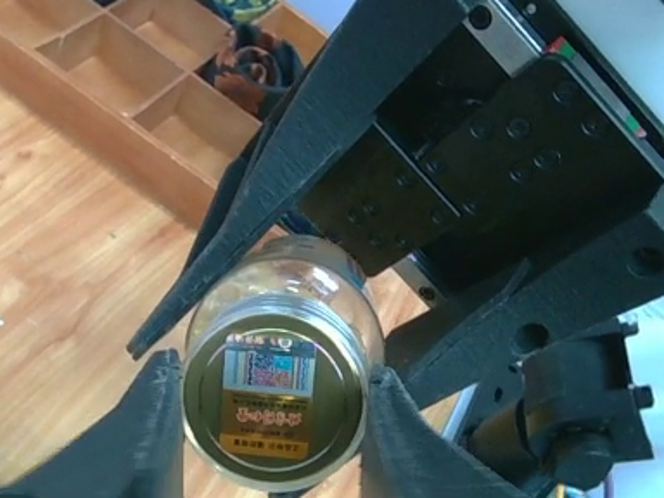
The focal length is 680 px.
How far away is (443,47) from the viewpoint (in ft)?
0.566

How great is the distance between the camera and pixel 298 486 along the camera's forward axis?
0.451ft

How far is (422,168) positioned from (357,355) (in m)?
0.071

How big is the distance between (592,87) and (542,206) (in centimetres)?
3.3

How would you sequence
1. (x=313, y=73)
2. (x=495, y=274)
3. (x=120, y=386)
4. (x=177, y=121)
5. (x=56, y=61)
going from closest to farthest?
(x=313, y=73), (x=495, y=274), (x=120, y=386), (x=56, y=61), (x=177, y=121)

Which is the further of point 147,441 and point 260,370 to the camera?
point 260,370

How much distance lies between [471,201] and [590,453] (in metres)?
0.272

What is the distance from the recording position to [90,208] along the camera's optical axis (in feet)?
1.570

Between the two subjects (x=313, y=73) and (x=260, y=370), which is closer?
(x=260, y=370)

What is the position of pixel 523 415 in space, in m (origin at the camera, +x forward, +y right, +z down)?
(0.461, 0.129, 0.114)

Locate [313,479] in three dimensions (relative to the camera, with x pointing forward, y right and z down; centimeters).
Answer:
(13.8, -0.4, 4.8)

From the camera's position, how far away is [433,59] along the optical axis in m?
0.177

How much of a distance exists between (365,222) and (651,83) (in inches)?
3.32

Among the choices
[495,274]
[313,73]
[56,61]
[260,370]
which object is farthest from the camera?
[56,61]

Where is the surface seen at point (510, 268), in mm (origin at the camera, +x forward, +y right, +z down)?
(182, 47, 5)

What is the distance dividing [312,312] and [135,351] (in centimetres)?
6.4

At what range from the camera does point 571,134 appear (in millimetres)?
162

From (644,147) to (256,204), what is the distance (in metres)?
0.091

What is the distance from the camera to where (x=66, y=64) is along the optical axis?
1.711 feet

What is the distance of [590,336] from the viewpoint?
0.422 metres

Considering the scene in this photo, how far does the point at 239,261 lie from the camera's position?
0.169 m

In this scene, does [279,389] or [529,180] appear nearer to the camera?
[279,389]

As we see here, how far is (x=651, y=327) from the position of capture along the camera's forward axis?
0.416 m
